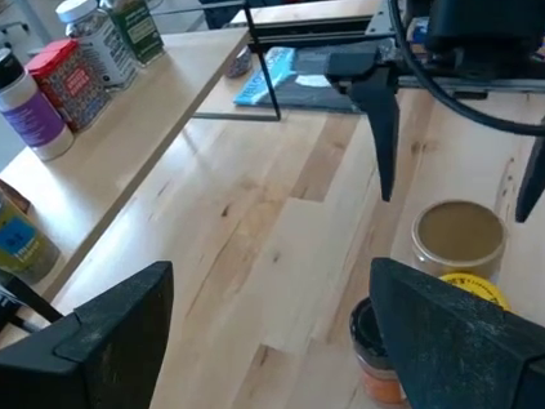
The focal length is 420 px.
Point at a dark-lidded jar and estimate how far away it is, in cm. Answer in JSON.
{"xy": [124, 4], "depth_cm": 48.4}
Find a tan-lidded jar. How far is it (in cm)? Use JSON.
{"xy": [459, 230], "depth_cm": 28.9}
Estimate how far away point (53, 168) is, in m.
0.441
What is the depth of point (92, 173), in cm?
41.0
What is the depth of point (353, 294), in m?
0.400
